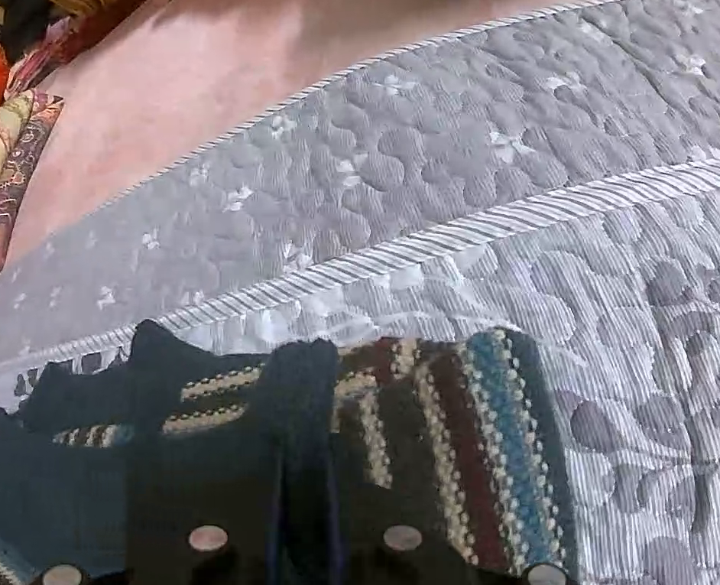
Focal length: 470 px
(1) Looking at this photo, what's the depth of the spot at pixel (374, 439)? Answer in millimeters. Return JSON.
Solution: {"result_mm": 156}
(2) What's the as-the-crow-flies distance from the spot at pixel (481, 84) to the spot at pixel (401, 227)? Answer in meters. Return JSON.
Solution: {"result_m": 0.101}
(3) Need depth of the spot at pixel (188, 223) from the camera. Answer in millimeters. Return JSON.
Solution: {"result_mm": 313}
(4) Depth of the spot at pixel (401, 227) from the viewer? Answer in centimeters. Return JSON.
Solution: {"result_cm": 22.5}
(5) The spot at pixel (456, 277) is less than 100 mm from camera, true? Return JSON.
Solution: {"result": false}
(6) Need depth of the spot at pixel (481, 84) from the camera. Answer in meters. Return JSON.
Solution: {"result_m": 0.241}
